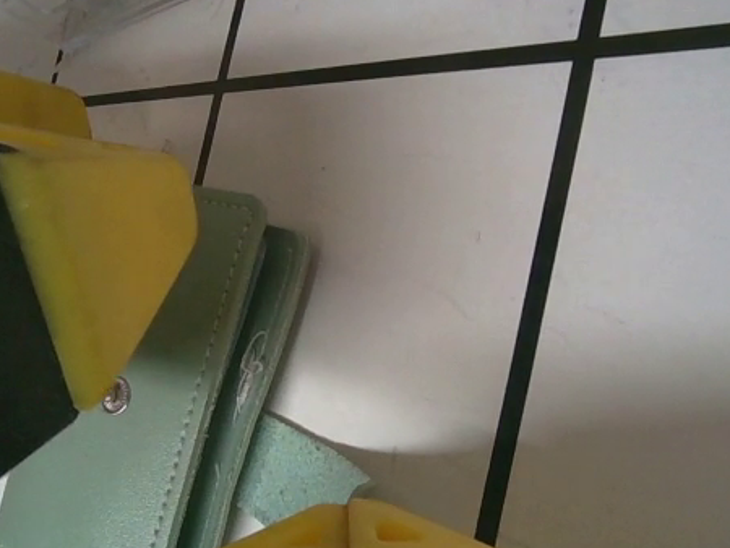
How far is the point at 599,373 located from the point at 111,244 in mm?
77

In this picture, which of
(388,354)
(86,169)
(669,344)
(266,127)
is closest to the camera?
(86,169)

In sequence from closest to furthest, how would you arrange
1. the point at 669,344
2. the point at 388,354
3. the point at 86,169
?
the point at 86,169 < the point at 669,344 < the point at 388,354

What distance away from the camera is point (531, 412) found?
10.9 cm

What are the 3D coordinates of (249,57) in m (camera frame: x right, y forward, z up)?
(-0.031, 0.172, 0.058)

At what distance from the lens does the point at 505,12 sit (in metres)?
0.128

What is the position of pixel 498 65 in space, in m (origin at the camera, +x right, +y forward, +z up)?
(0.026, 0.126, 0.040)

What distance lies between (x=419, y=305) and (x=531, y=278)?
0.023 m

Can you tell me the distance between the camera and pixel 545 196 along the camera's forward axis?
11.5 cm

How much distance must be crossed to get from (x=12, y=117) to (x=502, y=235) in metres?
0.121

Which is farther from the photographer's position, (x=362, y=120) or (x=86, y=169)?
(x=362, y=120)

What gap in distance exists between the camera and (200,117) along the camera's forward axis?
0.588 ft

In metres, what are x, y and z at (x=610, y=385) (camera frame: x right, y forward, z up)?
(0.039, 0.103, -0.018)

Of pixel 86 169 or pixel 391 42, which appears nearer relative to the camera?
pixel 86 169

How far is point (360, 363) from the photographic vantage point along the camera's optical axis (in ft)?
0.430

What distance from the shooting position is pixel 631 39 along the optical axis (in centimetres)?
11.2

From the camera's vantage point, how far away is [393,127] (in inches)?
5.46

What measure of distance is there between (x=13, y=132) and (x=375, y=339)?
0.075m

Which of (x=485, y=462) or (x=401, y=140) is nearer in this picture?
(x=485, y=462)

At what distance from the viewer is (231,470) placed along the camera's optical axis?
0.455ft

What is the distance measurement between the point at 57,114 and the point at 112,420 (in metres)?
0.079

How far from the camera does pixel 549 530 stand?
4.06 inches

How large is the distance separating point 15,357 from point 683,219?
0.317 ft
